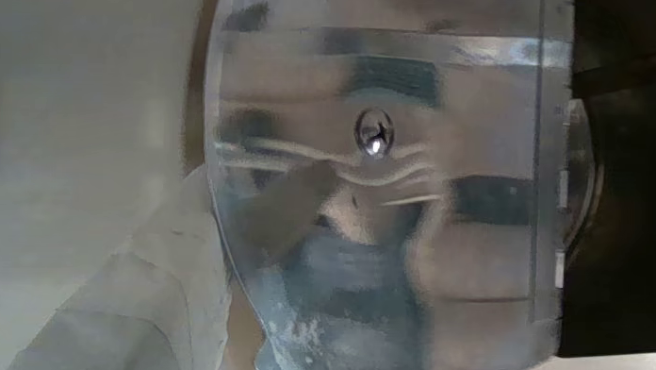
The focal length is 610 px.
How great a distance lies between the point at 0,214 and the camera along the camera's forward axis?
17.0 cm

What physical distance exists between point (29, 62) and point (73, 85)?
0.011 m

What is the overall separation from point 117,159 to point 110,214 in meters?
0.015

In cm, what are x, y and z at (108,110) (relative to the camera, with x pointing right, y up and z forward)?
(-5.6, 1.9, 17.4)

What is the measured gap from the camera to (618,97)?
0.636ft

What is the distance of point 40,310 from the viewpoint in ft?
0.562

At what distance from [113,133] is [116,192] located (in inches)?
0.61

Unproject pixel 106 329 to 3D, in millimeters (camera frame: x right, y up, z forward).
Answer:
(-30, -20, 91)

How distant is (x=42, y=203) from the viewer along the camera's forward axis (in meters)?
0.172

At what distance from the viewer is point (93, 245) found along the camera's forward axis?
173 millimetres

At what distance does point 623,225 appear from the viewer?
195 millimetres

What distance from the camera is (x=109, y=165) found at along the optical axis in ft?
0.569

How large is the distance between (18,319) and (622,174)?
18.4 centimetres

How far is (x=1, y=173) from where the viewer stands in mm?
171

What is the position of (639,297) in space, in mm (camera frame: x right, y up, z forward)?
(106, -38, 193)

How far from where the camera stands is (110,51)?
0.570 ft
